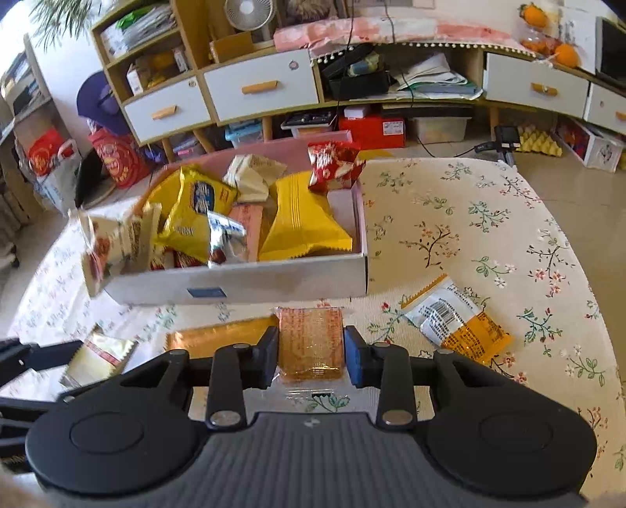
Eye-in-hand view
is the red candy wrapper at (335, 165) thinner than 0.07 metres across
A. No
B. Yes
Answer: B
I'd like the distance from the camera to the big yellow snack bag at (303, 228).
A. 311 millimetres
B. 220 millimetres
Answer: B
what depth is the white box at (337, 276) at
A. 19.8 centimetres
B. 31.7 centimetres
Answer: A
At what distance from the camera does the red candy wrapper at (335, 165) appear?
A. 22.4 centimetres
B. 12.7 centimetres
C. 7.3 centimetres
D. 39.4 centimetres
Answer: A
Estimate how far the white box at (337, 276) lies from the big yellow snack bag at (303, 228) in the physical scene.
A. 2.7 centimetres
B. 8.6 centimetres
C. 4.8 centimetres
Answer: C
